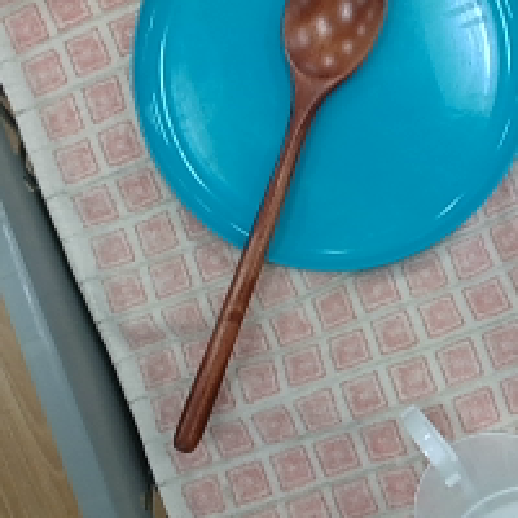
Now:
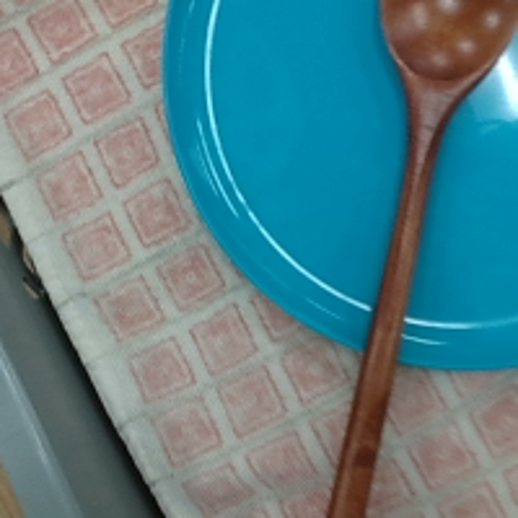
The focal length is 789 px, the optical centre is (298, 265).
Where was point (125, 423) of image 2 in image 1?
[84, 281]
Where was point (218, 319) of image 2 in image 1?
[154, 220]
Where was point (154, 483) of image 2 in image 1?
[99, 322]
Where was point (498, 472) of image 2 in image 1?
[325, 339]
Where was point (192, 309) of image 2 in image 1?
[138, 211]
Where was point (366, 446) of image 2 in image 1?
[236, 309]
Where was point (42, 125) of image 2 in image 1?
[47, 73]
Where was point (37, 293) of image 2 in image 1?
[33, 188]
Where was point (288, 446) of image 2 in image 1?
[190, 308]
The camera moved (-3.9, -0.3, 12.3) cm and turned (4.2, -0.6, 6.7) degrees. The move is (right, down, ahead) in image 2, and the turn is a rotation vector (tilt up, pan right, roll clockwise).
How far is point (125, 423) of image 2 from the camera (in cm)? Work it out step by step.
Same point in image 1: (84, 281)
Lens distortion: small
Corrected for the turn = (84, 281) rotated by (-4.2, 0.6, -6.7) degrees = (98, 363)
Disparity in y = 363 - 423 = -60 px
Pixels from centre = 363 - 265 = 98 px
Depth = (focal length × move down - pixels from centre × move ahead) / disparity = (789 × (-0.3) - 98 × 12.3) / (-60) = (-236.7 - 1205.4) / (-60) = -1442.1 / (-60) = 24.0 cm
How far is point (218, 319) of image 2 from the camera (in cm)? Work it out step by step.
Same point in image 1: (154, 220)
Lens distortion: small
Corrected for the turn = (154, 220) rotated by (-4.2, 0.6, -6.7) degrees = (162, 294)
Disparity in x = 162 - 218 = -56 px
Pixels from centre = 162 - 298 = -136 px
Depth = (focal length × move right - pixels from centre × move ahead) / disparity = (789 × (-3.9) - (-136) × 12.3) / (-56) = (-3077.1 - (-1672.8)) / (-56) = -1404.3 / (-56) = 25.1 cm
